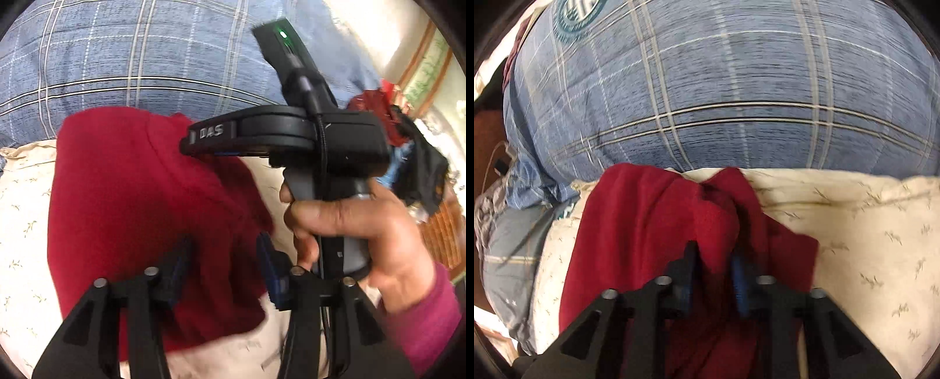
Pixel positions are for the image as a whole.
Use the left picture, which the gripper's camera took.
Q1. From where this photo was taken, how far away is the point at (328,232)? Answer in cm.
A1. 8.4 centimetres.

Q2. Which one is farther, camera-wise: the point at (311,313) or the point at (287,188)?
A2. The point at (287,188).

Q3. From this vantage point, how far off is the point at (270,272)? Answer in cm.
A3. 8.6 centimetres.

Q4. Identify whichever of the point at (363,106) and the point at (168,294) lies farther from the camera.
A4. The point at (363,106).

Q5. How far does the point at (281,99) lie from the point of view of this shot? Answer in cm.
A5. 33.5 centimetres.

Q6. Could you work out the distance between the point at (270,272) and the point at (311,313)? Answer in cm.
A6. 3.6 centimetres.

